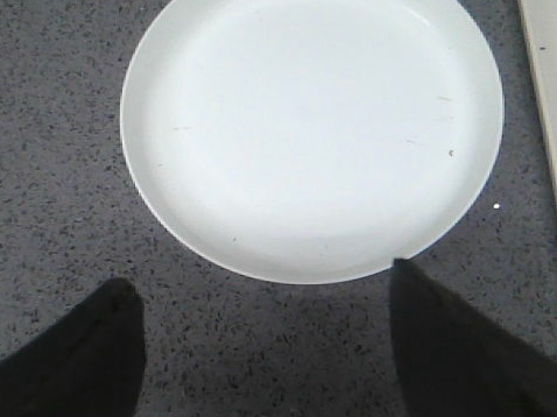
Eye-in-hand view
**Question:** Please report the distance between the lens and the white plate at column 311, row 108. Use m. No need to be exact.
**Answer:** The depth is 0.30 m.

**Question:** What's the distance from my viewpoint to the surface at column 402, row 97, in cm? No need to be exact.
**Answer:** Maybe 29 cm.

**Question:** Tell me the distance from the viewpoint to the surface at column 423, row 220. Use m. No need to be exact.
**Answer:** Close to 0.27 m.

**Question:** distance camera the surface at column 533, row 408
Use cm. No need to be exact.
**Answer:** Roughly 7 cm from the viewpoint.

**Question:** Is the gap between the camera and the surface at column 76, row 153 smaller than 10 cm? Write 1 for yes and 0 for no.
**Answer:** 0

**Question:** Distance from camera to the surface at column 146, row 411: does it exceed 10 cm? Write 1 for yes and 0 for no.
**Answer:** 1

